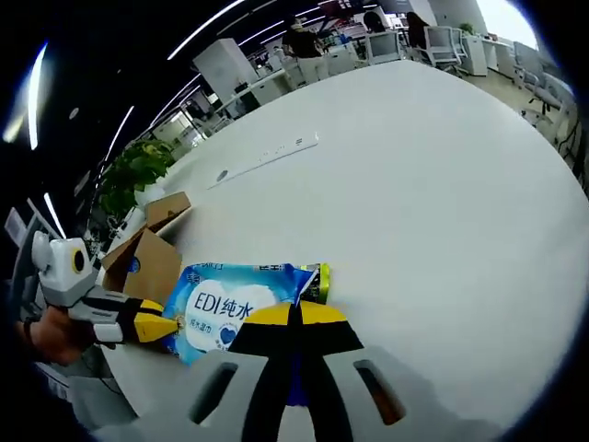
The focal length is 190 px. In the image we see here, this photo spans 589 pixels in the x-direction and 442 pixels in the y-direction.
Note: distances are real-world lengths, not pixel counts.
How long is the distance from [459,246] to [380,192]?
0.106m

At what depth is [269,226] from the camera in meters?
0.252

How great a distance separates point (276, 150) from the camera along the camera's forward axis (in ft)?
1.273

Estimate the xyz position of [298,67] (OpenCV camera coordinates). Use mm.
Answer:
(42, -1989, 2018)

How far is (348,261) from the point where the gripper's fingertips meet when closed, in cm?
5.9

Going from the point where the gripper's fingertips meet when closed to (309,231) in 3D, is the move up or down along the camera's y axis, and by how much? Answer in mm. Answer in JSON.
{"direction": "up", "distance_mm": 40}

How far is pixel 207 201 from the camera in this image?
0.403 meters

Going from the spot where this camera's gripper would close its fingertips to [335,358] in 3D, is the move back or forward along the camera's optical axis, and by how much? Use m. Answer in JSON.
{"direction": "back", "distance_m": 0.072}

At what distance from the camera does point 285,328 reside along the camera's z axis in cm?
8.0

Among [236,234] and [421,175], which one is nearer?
[421,175]

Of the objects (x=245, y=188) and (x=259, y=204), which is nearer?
(x=259, y=204)

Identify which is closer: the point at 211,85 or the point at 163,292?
the point at 163,292

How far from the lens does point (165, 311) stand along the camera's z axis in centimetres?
16.2

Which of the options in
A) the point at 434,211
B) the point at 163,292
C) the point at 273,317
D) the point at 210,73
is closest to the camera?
the point at 273,317

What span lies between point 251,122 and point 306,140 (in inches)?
16.66

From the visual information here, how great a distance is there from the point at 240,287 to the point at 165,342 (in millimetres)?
122

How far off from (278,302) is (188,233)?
0.313 meters

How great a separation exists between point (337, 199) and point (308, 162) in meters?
0.106

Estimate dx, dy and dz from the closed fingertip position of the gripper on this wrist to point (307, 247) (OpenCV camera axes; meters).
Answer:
(0.002, -0.024, 0.075)

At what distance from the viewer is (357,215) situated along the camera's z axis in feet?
0.651

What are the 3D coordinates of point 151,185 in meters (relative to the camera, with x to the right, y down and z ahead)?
(-0.580, -0.128, 0.617)

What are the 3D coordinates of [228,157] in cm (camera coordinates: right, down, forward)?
(-19.2, -17.1, 51.9)

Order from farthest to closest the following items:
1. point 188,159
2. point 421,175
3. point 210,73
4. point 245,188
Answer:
point 210,73
point 188,159
point 245,188
point 421,175

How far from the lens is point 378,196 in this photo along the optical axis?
0.199m

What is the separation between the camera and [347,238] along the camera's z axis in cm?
18.7

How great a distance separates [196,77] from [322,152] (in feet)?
20.325

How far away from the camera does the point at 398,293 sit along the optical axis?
0.132 meters
